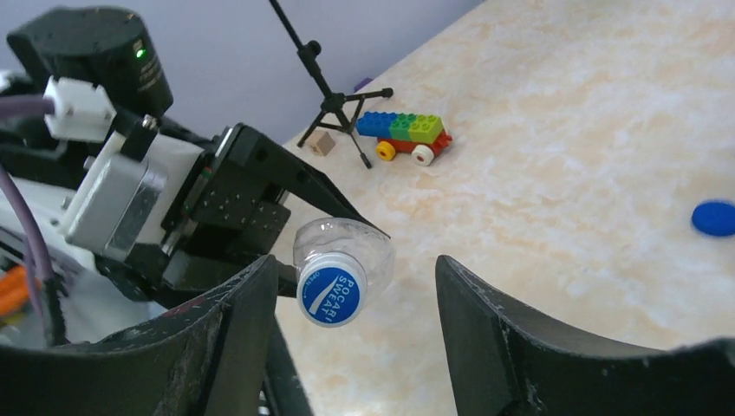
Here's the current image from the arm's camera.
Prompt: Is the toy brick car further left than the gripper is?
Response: no

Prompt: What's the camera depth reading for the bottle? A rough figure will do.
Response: That's 16 cm.

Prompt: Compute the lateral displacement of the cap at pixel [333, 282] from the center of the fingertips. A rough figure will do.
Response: 1 cm left, roughly.

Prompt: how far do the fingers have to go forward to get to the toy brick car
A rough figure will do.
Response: Around 31 cm forward.

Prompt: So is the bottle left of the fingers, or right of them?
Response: The answer is left.

